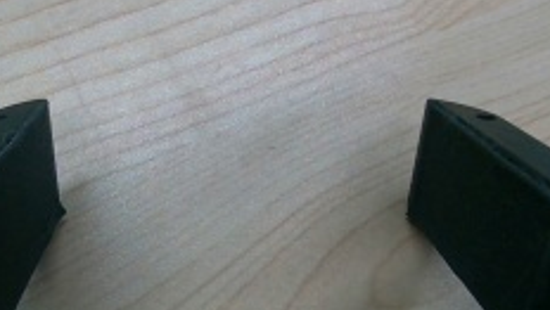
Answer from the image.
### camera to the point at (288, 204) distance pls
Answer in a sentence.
Looking through the camera, the point at (288, 204) is about 109 mm away.

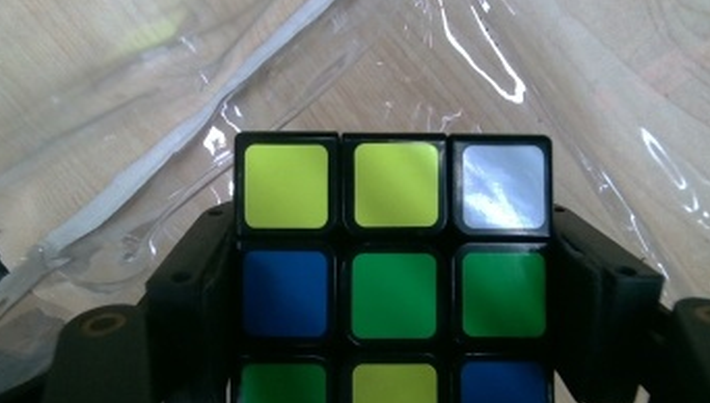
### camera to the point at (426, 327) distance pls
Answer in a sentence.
Looking through the camera, the point at (426, 327) is about 80 mm away.

